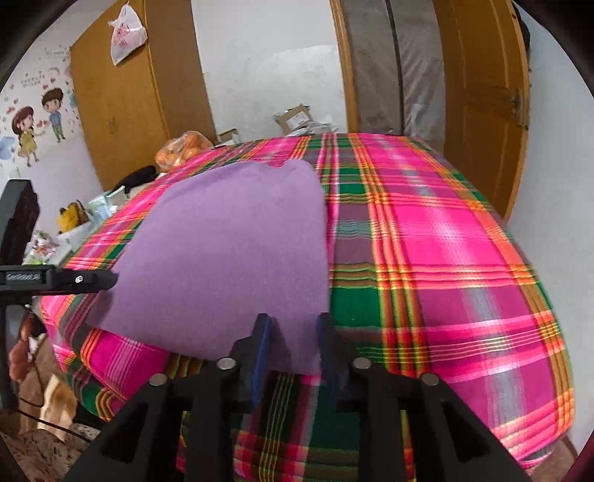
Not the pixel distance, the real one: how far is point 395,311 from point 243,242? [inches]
About 5.0 in.
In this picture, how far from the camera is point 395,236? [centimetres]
About 20.6 cm.
